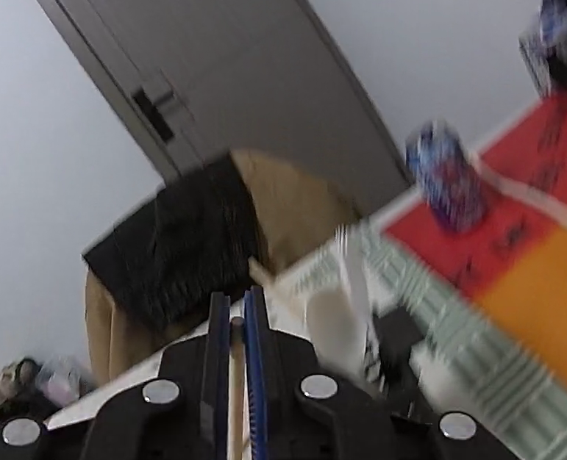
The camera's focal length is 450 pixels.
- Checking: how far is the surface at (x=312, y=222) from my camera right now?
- 69.9 cm.
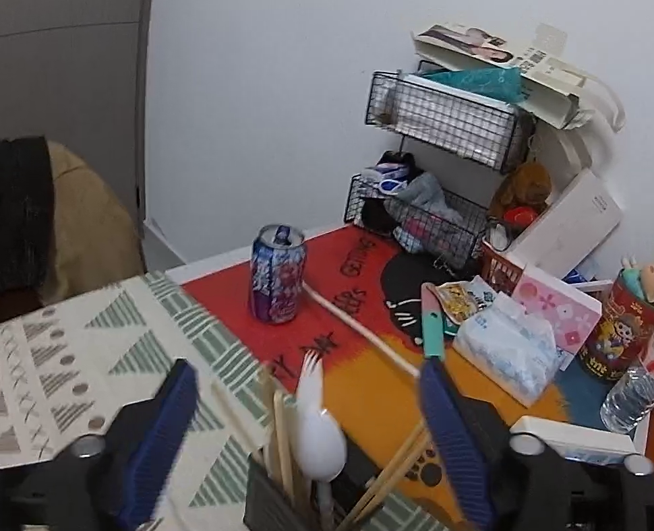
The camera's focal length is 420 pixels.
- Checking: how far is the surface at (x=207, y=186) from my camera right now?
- 138.6 cm.
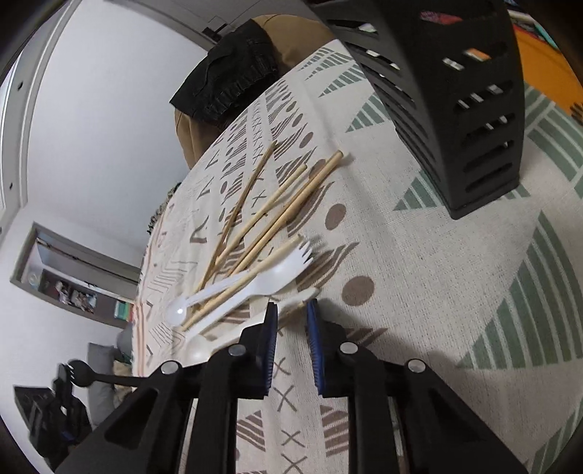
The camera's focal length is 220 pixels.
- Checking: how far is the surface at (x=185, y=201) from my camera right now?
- 38.7 cm.
